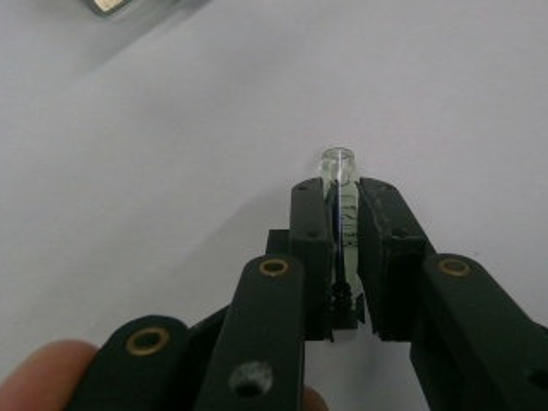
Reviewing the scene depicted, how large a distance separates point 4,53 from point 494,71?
0.175 metres

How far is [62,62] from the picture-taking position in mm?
136

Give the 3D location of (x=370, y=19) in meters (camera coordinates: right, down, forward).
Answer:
(0.037, -0.070, 0.137)

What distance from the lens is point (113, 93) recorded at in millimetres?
131

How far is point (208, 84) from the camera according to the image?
0.131 metres

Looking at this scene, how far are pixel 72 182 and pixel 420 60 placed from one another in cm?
12.5

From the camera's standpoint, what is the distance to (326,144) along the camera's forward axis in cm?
12.2

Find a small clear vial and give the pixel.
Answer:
[338,206]

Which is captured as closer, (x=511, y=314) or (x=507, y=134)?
(x=511, y=314)

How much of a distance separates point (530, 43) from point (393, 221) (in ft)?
0.355

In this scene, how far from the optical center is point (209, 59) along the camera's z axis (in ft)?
0.440

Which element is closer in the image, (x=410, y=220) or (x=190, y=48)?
(x=410, y=220)

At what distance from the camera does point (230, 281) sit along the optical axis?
10.9 cm

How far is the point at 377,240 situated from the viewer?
7.8 cm

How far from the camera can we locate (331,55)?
133 millimetres

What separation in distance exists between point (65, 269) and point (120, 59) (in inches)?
2.93

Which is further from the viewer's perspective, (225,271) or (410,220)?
(225,271)

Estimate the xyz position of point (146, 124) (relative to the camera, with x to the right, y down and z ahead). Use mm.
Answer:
(-42, -27, 127)
